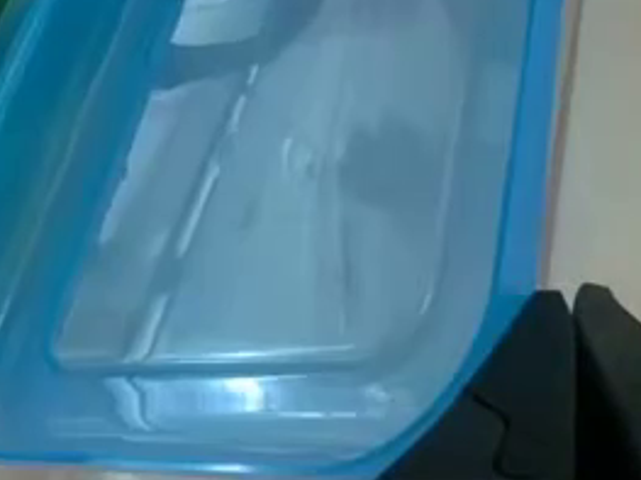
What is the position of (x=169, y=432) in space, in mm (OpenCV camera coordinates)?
(-30, 39, 176)

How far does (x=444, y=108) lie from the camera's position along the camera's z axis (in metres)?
0.172

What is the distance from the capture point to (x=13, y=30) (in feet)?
0.751

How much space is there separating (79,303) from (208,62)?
0.072m

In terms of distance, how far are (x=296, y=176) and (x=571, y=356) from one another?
0.115 m

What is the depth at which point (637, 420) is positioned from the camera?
0.221 feet

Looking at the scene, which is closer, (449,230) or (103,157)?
(449,230)

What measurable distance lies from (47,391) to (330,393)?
0.076 meters

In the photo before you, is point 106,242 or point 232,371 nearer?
point 232,371

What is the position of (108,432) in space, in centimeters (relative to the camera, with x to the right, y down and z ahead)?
(-4.4, 4.1, 18.5)

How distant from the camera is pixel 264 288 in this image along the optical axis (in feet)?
0.590

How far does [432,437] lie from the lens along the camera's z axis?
6.6cm

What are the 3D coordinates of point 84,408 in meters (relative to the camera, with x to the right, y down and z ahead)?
(-0.051, 0.037, 0.192)

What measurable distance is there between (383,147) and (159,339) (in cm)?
6.6

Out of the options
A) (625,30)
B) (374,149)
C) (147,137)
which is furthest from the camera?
(147,137)

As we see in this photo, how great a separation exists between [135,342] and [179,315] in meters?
0.012

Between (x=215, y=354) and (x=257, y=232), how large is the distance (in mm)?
29

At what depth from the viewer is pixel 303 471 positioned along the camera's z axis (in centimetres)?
15.1

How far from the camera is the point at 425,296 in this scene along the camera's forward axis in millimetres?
154

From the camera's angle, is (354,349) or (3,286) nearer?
(354,349)

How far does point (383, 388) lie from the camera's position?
15.1 centimetres

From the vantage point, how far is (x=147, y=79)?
0.237 meters

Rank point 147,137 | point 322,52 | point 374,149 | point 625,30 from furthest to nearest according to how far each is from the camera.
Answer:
point 147,137
point 322,52
point 374,149
point 625,30
